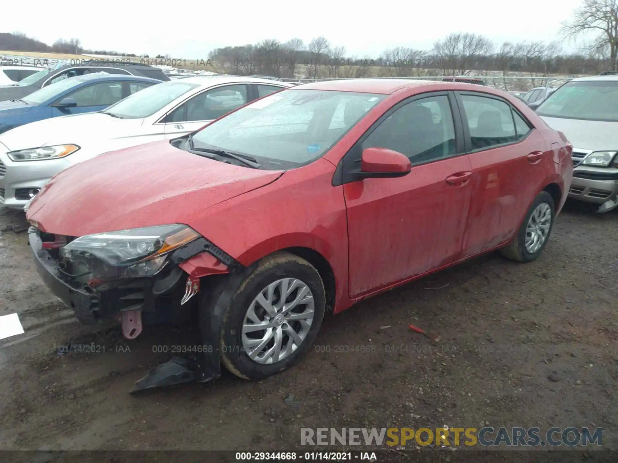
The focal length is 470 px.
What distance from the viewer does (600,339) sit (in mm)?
3414

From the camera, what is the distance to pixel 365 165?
288 cm

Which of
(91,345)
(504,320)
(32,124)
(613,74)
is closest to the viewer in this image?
(91,345)

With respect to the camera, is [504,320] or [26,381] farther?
[504,320]

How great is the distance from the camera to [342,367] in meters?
2.97

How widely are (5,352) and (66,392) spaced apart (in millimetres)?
697

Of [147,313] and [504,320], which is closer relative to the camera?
[147,313]

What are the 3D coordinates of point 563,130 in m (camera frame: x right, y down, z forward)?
(3.65, -1.45, 6.80)

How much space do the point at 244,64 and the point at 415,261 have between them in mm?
24096

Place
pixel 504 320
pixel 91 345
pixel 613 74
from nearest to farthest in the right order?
pixel 91 345 < pixel 504 320 < pixel 613 74

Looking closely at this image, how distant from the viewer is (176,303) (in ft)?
8.23

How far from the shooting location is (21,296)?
12.2 feet

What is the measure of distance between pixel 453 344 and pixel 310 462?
146 centimetres

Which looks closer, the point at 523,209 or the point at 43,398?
the point at 43,398

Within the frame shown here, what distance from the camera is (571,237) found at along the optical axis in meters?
5.59

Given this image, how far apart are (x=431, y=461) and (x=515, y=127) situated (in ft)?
10.1

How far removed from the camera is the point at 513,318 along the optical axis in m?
3.68

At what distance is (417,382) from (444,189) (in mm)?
1366

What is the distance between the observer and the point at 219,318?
2486mm

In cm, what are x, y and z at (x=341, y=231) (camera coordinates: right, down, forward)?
(20, 0, 288)

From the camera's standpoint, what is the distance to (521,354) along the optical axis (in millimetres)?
3193

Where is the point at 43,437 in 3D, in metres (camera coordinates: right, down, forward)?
(-1.30, 1.01, 2.32)

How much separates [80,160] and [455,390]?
4421 millimetres
